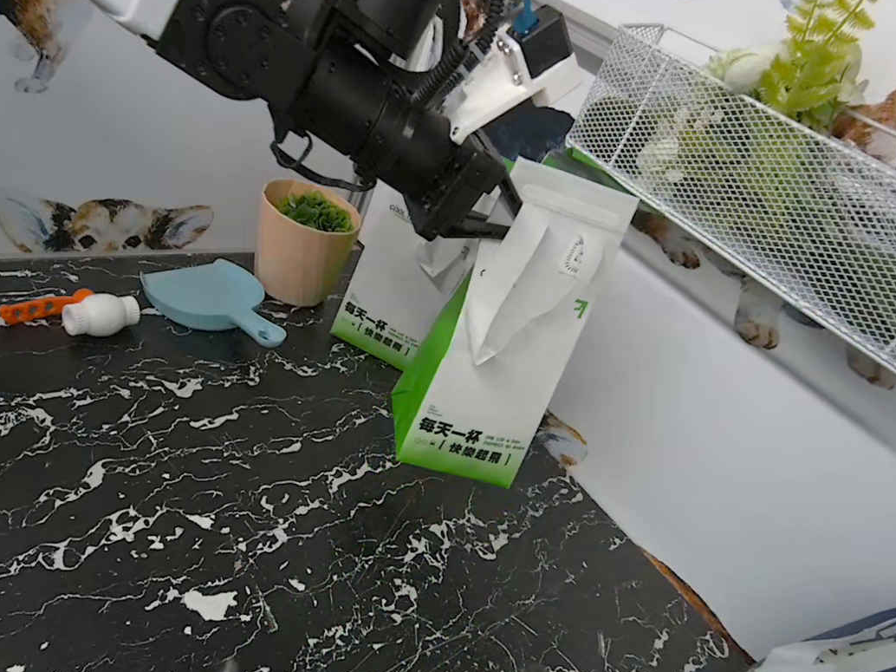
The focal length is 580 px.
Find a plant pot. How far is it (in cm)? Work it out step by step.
Location: (300, 254)
Opposite edges: (258, 230), (345, 259)
Size in the image = √((345 − 258)² + (259 − 230)²) = 92 px
Actual size ≈ 11.7 cm
Depth = focal length × actual size ÷ size in the image = 580 × 11.7 ÷ 92 = 73.8 cm
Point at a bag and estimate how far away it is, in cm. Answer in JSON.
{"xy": [479, 381], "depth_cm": 55.9}
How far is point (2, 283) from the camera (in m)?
0.635
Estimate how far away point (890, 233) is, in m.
0.419
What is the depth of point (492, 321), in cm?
49.5
